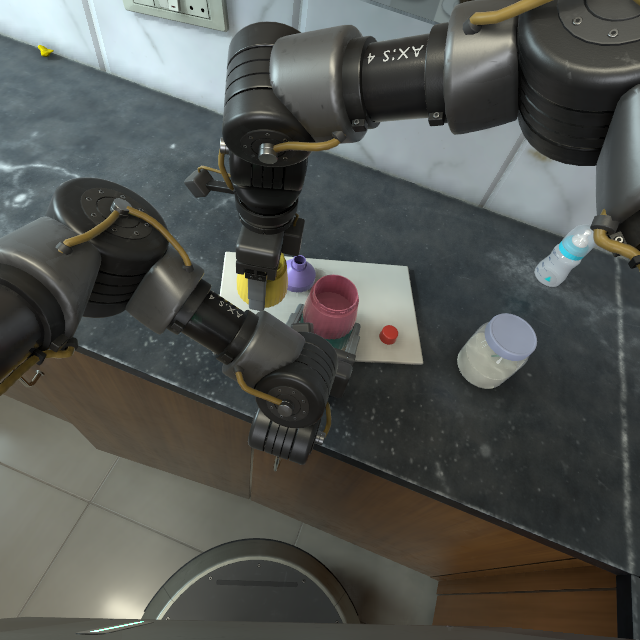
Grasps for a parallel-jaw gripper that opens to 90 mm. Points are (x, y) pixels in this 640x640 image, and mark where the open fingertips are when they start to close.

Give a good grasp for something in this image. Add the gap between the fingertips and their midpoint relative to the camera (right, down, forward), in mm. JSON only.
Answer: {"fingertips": [[479, 323], [527, 365]], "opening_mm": 90, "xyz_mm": [272, 36, 655]}

